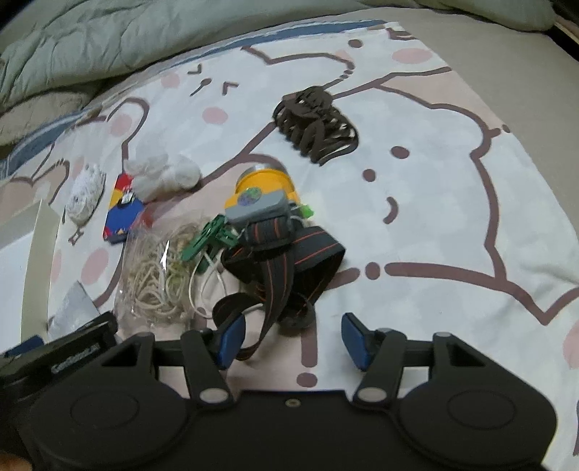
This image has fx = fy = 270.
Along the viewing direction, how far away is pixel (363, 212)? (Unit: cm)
21.9 centimeters
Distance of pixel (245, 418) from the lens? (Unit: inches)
1.9 inches
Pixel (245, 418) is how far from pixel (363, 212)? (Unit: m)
0.196 meters
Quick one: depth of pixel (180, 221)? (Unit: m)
0.239 meters
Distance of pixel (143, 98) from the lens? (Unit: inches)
12.7 inches
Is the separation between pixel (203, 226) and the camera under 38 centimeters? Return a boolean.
true
